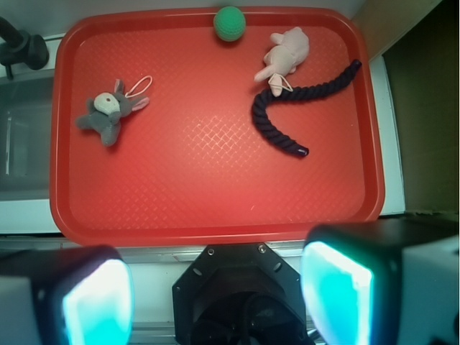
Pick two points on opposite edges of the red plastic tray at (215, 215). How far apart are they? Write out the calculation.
Actual size ≈ 40.8 cm
Edges: (52, 132), (375, 119)
Size in the image = sqrt((375 - 52)^2 + (132 - 119)^2) = 323 px
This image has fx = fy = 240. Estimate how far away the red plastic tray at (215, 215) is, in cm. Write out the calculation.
Depth = focal length * actual size / size in the image = 240 * 40.8 / 323 = 30.3 cm
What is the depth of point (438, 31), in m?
0.224
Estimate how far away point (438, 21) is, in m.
0.221
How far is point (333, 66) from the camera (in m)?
0.309
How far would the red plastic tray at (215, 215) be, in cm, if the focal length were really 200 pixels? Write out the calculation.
Depth = focal length * actual size / size in the image = 200 * 40.8 / 323 = 25.3 cm
